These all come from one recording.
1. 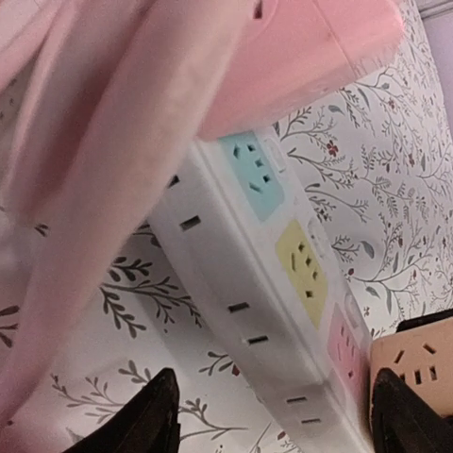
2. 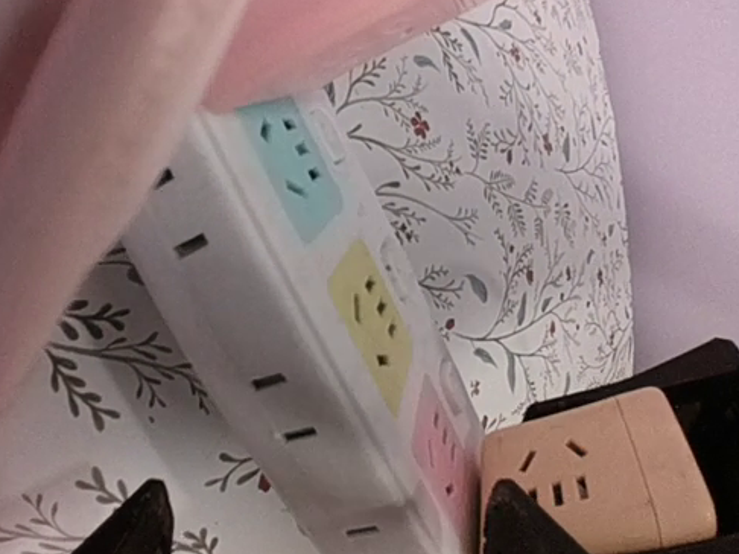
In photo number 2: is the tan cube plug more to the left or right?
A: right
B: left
A
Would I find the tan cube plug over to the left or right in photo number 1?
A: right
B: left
A
